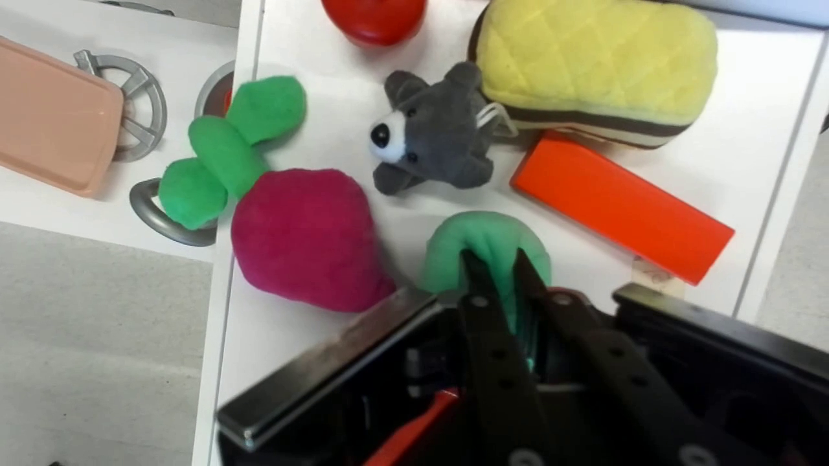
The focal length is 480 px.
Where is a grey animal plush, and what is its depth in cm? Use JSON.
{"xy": [440, 133], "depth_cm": 16.7}
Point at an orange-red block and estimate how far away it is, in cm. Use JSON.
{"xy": [622, 206], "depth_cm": 20.4}
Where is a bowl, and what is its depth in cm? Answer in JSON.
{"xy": [415, 424], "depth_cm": 11.7}
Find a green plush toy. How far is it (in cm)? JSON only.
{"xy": [485, 226], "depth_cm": 18.1}
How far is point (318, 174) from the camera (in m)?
0.198
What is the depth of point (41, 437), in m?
1.238
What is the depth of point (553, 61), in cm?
16.4
